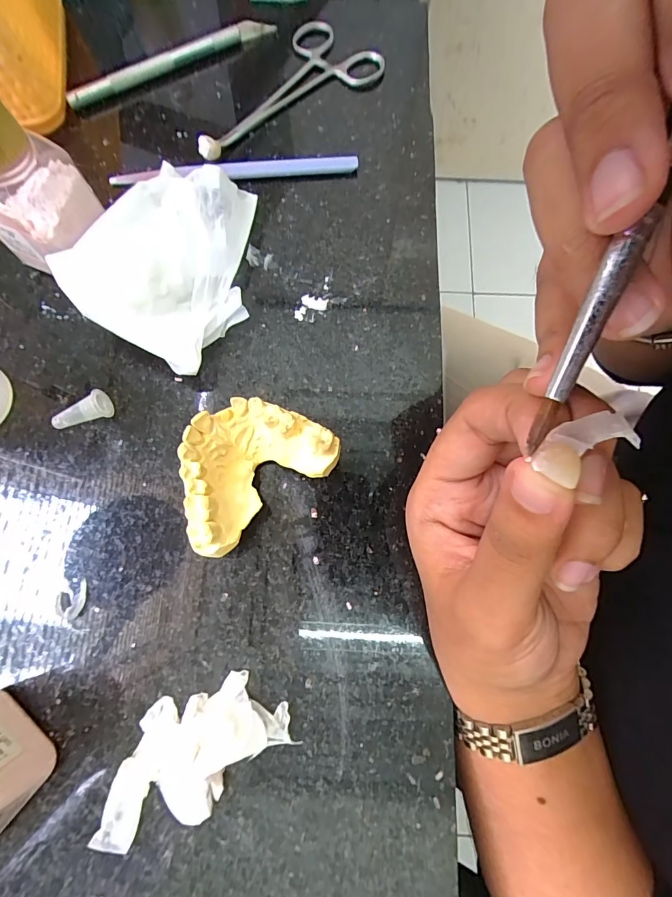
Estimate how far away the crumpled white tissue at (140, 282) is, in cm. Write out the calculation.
Edge pixels: (219, 166), (83, 316)
Real span across the view ≈ 10.1 cm
Apparent span = √((219 - 83)² + (316 - 166)²) = 202 px
Focal length ≈ 410 px
Depth = focal length × real span / apparent span = 410 × 10.1 / 202 = 20.5 cm
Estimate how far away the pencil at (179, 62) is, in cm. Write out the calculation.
Edge pixels: (66, 103), (267, 24)
Real span across the view ≈ 13.4 cm
Apparent span = √((267 - 66)² + (103 - 24)²) = 216 px
Depth = focal length × real span / apparent span = 410 × 13.4 / 216 = 25.4 cm
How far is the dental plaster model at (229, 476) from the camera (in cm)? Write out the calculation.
Edge pixels: (188, 542), (331, 431)
Real span across the view ≈ 7.8 cm
Apparent span = √((331 - 188)² + (542 - 431)²) = 181 px
Depth = focal length × real span / apparent span = 410 × 7.8 / 181 = 17.7 cm
